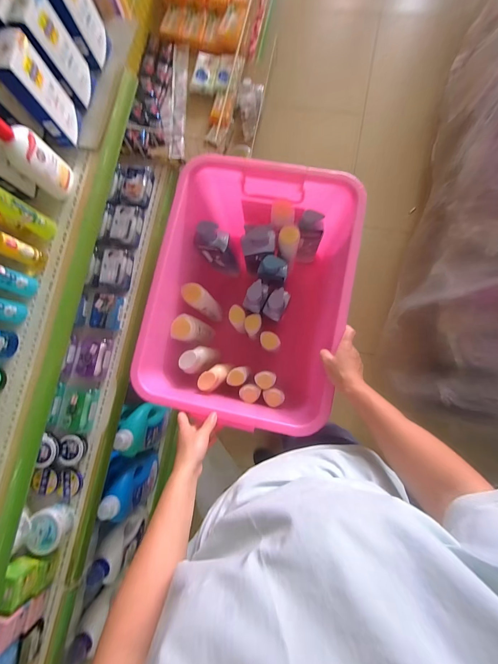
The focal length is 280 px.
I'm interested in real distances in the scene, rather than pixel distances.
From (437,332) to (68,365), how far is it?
4.119ft

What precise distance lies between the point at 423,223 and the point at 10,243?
1.368m

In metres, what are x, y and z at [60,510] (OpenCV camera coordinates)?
(-0.499, 0.473, 0.745)

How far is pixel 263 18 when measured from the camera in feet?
4.458

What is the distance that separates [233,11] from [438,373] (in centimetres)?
135.5

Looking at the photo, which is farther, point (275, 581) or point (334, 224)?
point (334, 224)

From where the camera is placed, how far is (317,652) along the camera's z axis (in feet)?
0.563

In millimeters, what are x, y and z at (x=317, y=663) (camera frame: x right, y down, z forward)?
(40, 197, 167)

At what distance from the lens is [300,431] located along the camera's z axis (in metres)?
0.531

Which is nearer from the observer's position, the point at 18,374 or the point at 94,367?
the point at 18,374

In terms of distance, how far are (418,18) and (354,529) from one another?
2.361m

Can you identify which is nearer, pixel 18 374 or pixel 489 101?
pixel 18 374

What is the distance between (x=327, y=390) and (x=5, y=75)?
74.9cm

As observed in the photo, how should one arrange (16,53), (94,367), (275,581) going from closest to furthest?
(275,581)
(16,53)
(94,367)

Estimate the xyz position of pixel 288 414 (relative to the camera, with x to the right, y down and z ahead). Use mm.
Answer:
(88, 184, 622)

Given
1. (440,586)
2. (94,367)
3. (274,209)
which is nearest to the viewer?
(440,586)

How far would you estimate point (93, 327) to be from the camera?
79.0cm

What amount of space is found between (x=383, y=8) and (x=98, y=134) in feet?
6.892

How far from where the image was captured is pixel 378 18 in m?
1.641

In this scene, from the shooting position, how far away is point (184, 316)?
2.136 feet

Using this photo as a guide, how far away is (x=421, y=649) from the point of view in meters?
0.155

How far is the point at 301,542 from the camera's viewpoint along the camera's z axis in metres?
0.231

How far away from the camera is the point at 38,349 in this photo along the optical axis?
524 millimetres
